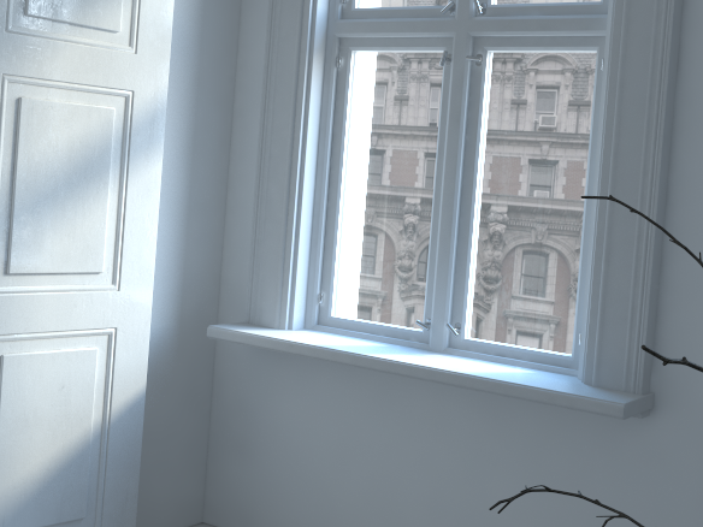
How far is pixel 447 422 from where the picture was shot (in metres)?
3.33

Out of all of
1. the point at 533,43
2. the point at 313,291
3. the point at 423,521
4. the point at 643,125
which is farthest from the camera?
the point at 313,291

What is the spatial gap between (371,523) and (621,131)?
1.51m

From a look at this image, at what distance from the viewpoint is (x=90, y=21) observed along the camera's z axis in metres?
3.09

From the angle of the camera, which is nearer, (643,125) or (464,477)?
(643,125)

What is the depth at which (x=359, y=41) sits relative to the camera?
3555mm

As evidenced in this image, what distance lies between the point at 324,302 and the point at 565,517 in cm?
108

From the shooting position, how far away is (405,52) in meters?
3.48

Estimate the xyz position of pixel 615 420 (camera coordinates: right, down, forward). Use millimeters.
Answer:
(746, 443, 3010)

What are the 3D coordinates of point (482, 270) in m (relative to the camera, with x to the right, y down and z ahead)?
(0.41, 0.02, 3.34)

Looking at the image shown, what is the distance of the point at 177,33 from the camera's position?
140 inches

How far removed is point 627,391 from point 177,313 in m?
1.57

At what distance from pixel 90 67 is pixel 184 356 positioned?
1113 millimetres

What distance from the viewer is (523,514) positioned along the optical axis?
3.19 meters

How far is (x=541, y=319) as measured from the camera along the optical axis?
3222 mm

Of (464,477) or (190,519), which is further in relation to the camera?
(190,519)

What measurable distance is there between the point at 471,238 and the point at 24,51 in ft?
4.67

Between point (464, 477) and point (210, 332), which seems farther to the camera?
point (210, 332)

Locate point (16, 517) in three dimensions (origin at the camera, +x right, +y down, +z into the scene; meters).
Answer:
(-0.95, 0.72, 3.12)

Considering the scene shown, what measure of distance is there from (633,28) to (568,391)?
101cm

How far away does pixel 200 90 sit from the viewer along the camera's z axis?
12.0ft

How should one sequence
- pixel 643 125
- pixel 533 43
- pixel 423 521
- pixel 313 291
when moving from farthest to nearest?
pixel 313 291, pixel 423 521, pixel 533 43, pixel 643 125

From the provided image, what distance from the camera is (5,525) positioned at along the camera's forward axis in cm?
310
